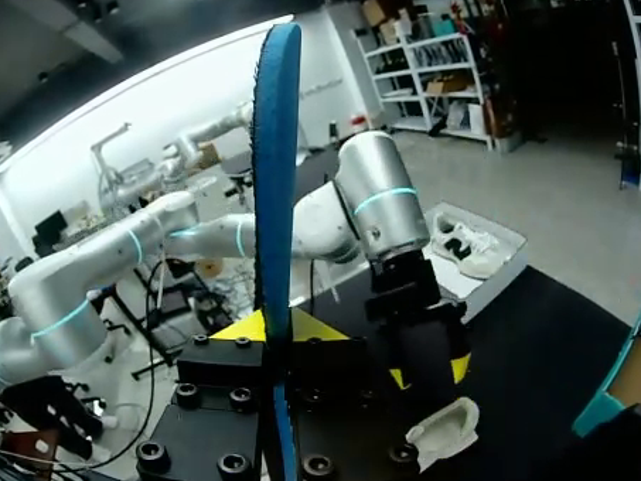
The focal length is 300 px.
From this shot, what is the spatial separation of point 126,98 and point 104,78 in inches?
22.26

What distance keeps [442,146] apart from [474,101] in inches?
32.59

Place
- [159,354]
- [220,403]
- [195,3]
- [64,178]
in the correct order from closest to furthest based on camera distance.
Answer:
[220,403], [159,354], [195,3], [64,178]

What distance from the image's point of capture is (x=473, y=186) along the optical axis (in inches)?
106.20

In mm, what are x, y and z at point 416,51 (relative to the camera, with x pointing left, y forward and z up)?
(-1448, 3446, 2564)

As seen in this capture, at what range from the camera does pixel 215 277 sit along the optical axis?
2642mm

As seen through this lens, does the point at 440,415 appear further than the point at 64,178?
No

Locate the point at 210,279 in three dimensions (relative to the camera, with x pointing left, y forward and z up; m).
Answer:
(1.001, 2.614, -0.375)

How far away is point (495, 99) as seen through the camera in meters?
2.705

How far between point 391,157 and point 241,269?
241.3cm

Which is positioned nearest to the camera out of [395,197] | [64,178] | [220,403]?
[220,403]

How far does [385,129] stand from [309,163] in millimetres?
3287

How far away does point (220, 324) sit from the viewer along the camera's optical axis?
200.2cm

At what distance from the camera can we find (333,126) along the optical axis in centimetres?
318.9

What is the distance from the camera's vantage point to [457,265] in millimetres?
834

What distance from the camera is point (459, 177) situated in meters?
2.933

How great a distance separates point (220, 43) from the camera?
374.7cm

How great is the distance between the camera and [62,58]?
8.569 feet

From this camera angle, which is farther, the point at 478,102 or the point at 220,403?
the point at 478,102

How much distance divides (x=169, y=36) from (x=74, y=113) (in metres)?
2.028

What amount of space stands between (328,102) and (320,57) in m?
0.821

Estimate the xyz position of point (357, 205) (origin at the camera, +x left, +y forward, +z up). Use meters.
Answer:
(-0.054, 0.435, 0.050)
